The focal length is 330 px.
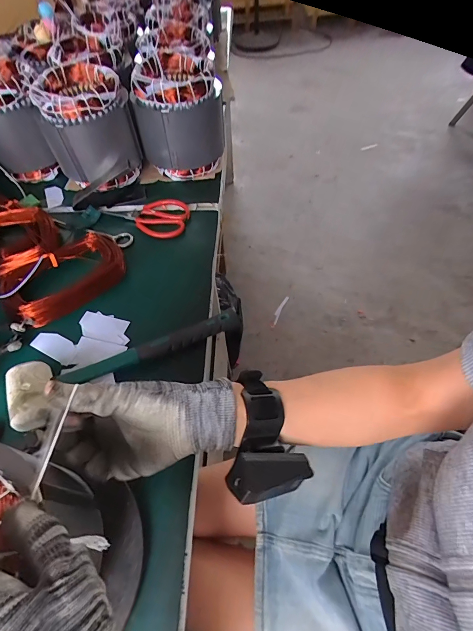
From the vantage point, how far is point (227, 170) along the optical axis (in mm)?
1614

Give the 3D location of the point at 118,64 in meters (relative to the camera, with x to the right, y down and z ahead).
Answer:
(-0.220, -0.466, 0.620)

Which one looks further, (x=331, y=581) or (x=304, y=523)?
(x=304, y=523)

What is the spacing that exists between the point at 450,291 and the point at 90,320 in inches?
55.28

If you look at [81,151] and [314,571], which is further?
[81,151]

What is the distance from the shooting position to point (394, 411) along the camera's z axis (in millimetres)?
325

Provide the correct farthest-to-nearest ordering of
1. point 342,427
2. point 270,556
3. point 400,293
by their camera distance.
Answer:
point 400,293
point 270,556
point 342,427

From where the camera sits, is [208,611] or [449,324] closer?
[208,611]

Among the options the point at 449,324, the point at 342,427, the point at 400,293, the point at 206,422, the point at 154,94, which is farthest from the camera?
the point at 400,293

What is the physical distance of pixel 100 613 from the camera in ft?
0.547

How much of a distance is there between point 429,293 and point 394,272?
16.1 cm

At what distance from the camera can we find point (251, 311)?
4.312ft

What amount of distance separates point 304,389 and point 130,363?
8.64 inches

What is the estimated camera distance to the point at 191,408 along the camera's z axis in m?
0.270

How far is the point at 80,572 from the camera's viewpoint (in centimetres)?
17.4

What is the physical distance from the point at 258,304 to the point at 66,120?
930mm

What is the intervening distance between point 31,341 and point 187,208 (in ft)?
1.057

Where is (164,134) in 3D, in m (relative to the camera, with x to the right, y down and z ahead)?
(-0.120, -0.302, 0.557)

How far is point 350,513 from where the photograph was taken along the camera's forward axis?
453mm

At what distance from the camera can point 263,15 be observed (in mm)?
1966

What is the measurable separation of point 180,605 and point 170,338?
0.876 feet

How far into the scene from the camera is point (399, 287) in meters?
1.430

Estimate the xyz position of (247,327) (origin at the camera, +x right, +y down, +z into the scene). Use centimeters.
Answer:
(4.1, 4.5, 126.7)
